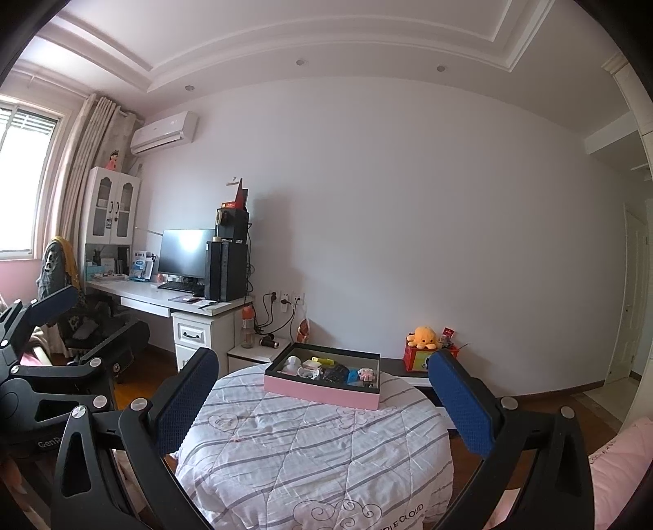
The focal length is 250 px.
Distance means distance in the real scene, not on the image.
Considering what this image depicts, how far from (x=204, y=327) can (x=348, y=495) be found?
1184 mm

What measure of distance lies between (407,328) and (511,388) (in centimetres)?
112.5

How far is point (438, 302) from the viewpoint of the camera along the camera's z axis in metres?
1.547

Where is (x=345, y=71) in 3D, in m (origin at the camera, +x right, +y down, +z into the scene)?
(0.191, -1.653, 1.493)

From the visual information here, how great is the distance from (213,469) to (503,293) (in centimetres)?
189.3

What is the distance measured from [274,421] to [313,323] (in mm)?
1245

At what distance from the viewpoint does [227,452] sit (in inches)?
12.92

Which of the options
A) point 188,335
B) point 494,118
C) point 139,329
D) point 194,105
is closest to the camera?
point 139,329

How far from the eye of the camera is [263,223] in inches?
67.78

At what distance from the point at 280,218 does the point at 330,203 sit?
1.180ft

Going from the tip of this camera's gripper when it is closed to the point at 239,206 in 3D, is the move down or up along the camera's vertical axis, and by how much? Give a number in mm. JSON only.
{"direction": "up", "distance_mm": 504}

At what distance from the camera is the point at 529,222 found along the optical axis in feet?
4.571

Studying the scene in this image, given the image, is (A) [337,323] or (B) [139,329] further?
(A) [337,323]

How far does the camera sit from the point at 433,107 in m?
1.474

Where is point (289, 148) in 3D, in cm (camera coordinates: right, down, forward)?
(-23.3, -97.1, 167.5)

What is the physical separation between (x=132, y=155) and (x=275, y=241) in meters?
2.090

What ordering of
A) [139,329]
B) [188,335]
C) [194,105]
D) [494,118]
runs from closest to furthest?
[139,329], [188,335], [494,118], [194,105]

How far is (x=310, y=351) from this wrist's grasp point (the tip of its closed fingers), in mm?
676

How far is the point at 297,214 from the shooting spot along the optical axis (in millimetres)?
1679

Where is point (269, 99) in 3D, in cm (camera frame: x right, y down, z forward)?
(-43.5, -150.7, 168.6)

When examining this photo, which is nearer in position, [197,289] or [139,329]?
[139,329]

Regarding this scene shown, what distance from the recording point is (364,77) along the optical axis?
5.067 feet

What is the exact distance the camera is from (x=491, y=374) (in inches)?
58.60

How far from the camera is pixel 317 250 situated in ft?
5.464

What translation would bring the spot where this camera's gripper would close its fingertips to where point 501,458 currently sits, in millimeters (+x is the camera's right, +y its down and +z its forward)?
(52, 16, -84)

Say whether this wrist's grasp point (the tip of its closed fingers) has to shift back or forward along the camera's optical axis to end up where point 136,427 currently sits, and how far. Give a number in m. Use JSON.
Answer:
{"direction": "back", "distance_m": 0.074}
